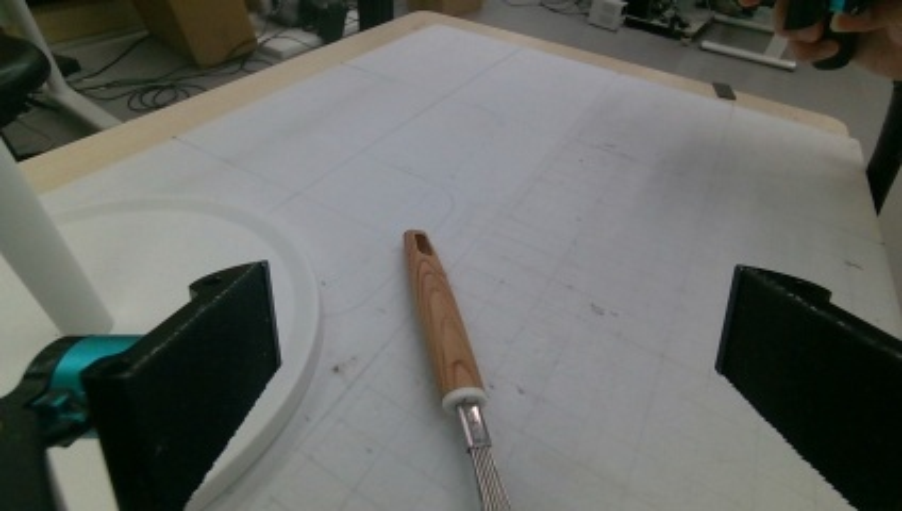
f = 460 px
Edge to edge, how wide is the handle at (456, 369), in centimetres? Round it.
Approximately 2 cm
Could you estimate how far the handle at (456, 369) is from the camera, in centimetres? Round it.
Approximately 20 cm
